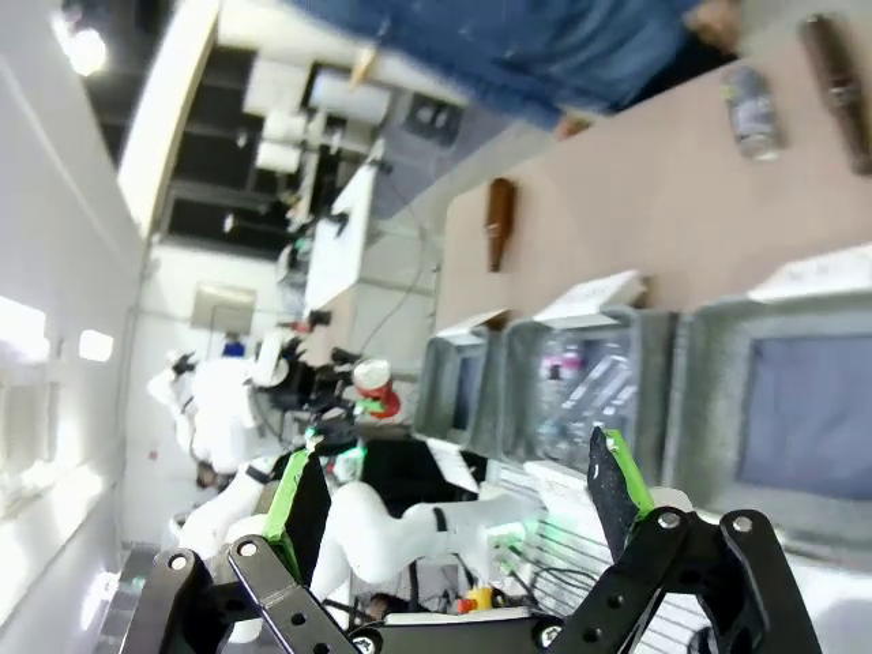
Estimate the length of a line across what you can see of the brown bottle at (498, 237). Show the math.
Real size ~ 19.2 cm
Opposite edges: (495, 272), (503, 179)
Size in the image = sqrt((503 - 495)**2 + (272 - 179)**2) = 93 px
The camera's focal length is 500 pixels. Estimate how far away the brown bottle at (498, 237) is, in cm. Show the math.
Depth = focal length * real size / size in the image = 500 * 19.2 / 93 = 103.2 cm
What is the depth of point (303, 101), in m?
5.038
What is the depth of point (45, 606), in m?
2.130
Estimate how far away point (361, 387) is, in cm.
69.3
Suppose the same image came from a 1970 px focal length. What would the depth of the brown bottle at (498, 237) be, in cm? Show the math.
Depth = focal length * real size / size in the image = 1970 * 19.2 / 93 = 406.7 cm
